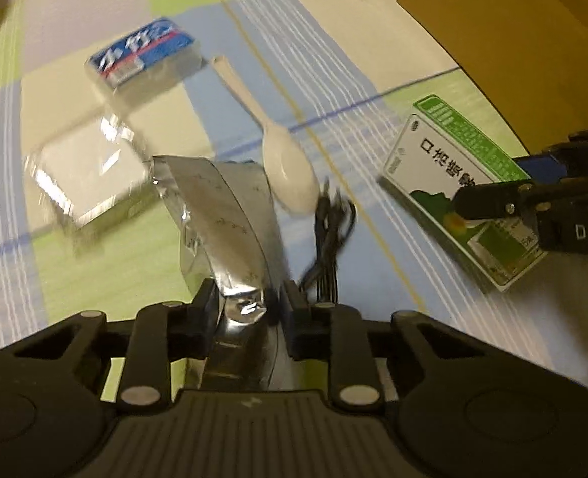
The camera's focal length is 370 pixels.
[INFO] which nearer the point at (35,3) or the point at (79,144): The point at (79,144)
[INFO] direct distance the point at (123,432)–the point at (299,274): 174 mm
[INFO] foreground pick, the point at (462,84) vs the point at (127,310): The point at (127,310)
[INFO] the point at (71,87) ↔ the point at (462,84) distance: 350 mm
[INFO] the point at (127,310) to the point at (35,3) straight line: 383 mm
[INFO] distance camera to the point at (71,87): 255 mm
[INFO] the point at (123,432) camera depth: 52 mm
